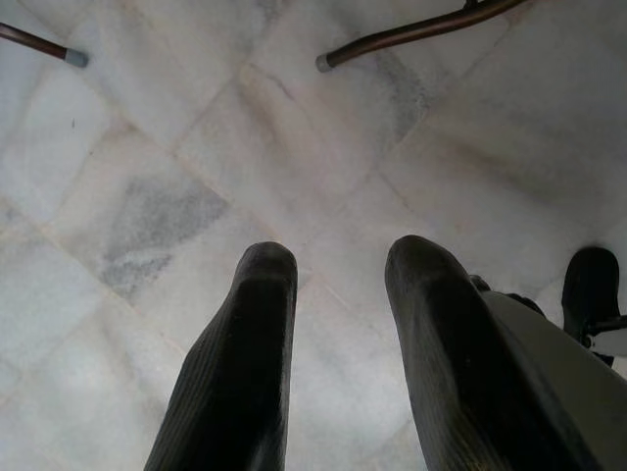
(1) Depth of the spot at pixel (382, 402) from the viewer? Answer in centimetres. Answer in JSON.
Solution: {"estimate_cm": 65.6}
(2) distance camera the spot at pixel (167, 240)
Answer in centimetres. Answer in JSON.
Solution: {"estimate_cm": 69.3}
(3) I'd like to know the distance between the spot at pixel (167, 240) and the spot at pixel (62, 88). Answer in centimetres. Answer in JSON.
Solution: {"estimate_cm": 33.7}
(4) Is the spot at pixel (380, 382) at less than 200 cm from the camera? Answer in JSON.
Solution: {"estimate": true}
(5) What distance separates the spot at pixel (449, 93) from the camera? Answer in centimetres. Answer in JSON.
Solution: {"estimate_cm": 63.8}
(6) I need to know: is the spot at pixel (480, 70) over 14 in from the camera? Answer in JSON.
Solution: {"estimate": true}
